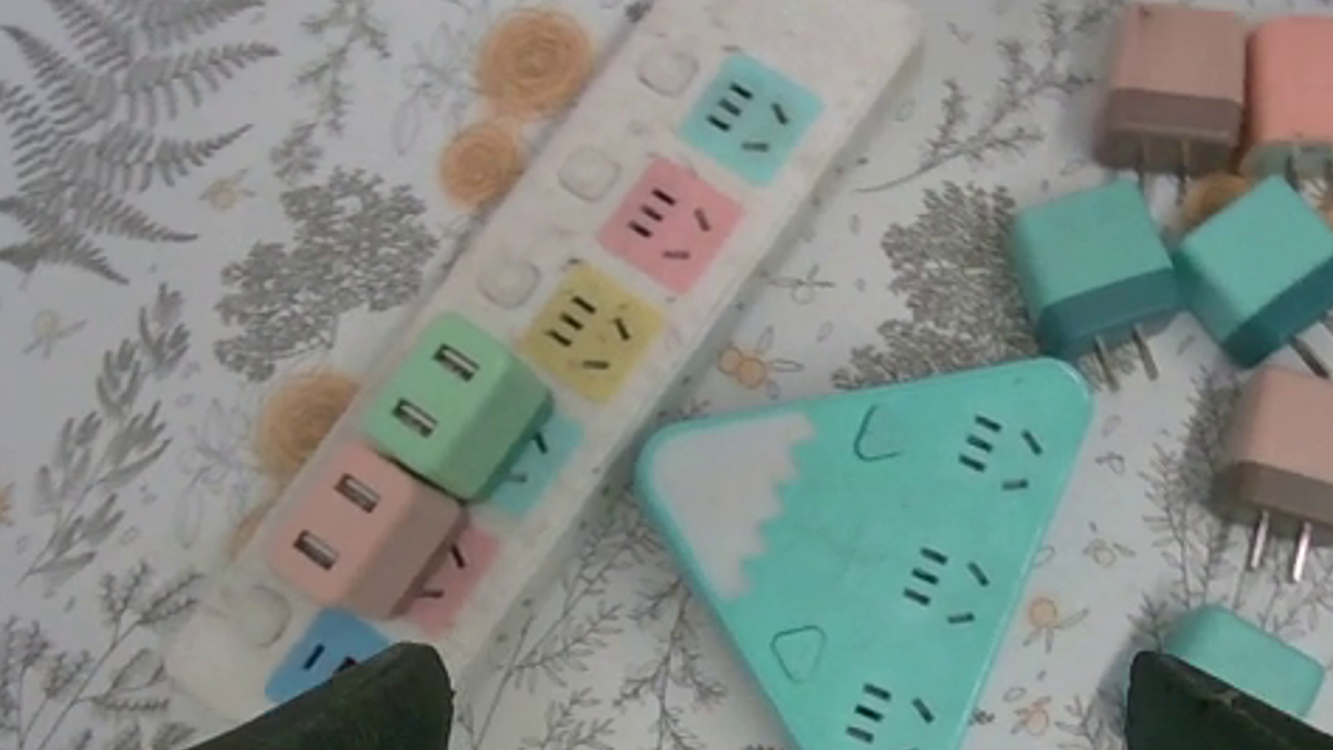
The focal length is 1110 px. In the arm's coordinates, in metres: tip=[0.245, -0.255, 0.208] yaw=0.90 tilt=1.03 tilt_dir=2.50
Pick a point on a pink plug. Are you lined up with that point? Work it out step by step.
Pink plug: pixel (353, 531)
Spot straight below the gripper: (820, 693)
Offset right in the image: about -0.118 m
Offset up in the image: about 0.041 m
Image right, in the arm's axes = (cos(yaw), sin(yaw)) = (cos(0.90), sin(0.90)) = (0.622, 0.783)
Image up, in the arm's axes = (-sin(yaw), cos(yaw)) = (-0.783, 0.622)
Move = offset right * image right + offset up * image up = -0.118 * (0.622, 0.783) + 0.041 * (-0.783, 0.622) = (-0.105, -0.067) m
New position = tip + move = (0.245, -0.255) + (-0.105, -0.067) = (0.140, -0.322) m
Length of the move = sqrt((-0.105)^2 + (-0.067)^2) = 0.125 m
Lined up (within 0.02 m)? 0.125 >= 0.02, so no
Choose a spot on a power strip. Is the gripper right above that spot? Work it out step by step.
Power strip: pixel (621, 215)
Spot straight below the gripper: (820, 693)
Offset right in the image: about -0.061 m
Offset up in the image: about 0.146 m
Image right, in the arm's axes = (cos(yaw), sin(yaw)) = (cos(0.90), sin(0.90)) = (0.622, 0.783)
Image up, in the arm's axes = (-sin(yaw), cos(yaw)) = (-0.783, 0.622)
Move = offset right * image right + offset up * image up = -0.061 * (0.622, 0.783) + 0.146 * (-0.783, 0.622) = (-0.152, 0.043) m
New position = tip + move = (0.245, -0.255) + (-0.152, 0.043) = (0.093, -0.212) m
Length of the move = sqrt((-0.152)^2 + 0.043^2) = 0.158 m
Lined up (within 0.02 m)? 0.158 >= 0.02, so no
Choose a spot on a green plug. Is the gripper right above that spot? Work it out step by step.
Green plug: pixel (455, 404)
Spot straight below the gripper: (820, 693)
Offset right in the image: about -0.093 m
Offset up in the image: about 0.074 m
Image right, in the arm's axes = (cos(yaw), sin(yaw)) = (cos(0.90), sin(0.90)) = (0.622, 0.783)
Image up, in the arm's axes = (-sin(yaw), cos(yaw)) = (-0.783, 0.622)
Move = offset right * image right + offset up * image up = -0.093 * (0.622, 0.783) + 0.074 * (-0.783, 0.622) = (-0.116, -0.027) m
New position = tip + move = (0.245, -0.255) + (-0.116, -0.027) = (0.129, -0.282) m
Length of the move = sqrt((-0.116)^2 + (-0.027)^2) = 0.119 m
Lined up (within 0.02 m)? 0.119 >= 0.02, so no
